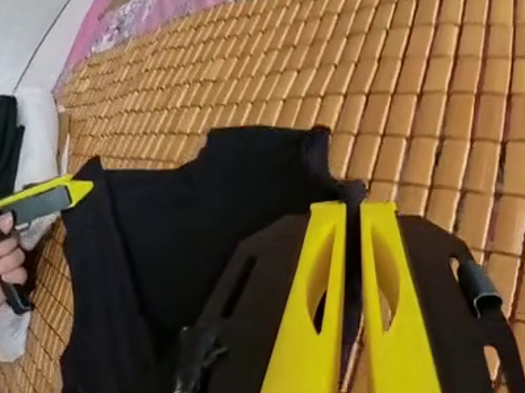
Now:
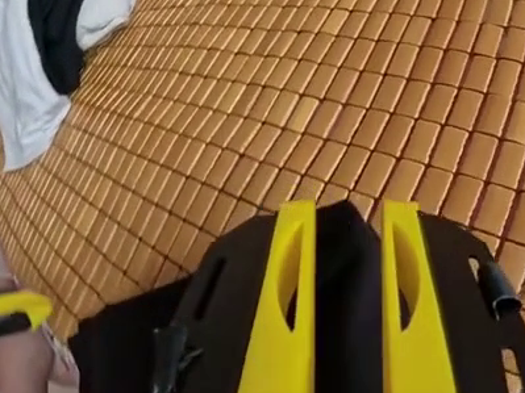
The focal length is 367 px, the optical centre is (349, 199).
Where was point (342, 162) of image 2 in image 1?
out of view
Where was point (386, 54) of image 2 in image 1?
hidden
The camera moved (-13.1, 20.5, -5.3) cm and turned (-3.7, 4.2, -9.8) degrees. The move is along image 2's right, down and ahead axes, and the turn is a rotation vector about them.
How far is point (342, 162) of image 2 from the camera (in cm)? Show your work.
Match in image 1: out of view, so can't triangulate
Depth ~ 29.3 cm
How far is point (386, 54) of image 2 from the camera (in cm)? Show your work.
Match in image 1: hidden, so can't triangulate
Depth ~ 32.3 cm
